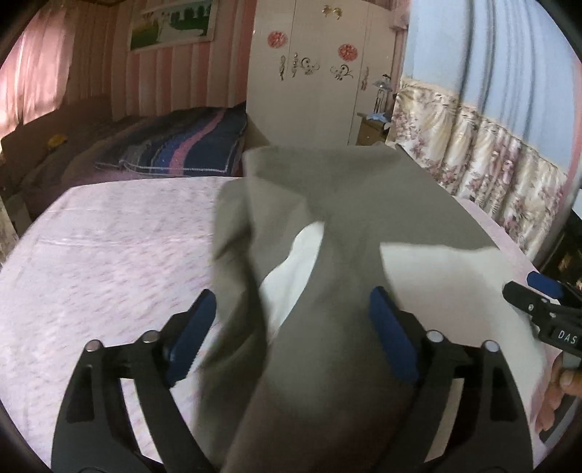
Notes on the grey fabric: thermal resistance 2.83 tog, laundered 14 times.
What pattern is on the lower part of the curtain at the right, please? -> A floral pattern
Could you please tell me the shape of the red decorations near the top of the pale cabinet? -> The red decorations on the cabinet are round.
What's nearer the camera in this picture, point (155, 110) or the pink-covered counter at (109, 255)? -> the pink-covered counter at (109, 255)
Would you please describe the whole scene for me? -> A large piece of grey and cream fabric lies bunched up on a pale pink patterned surface, with black gripper parts in the foreground. Behind it are a pale cabinet, curtains and a bed or couch with a dark striped cover. A hand holding another black device is partly visible at the right edge.
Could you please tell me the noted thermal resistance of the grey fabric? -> 2.83 tog
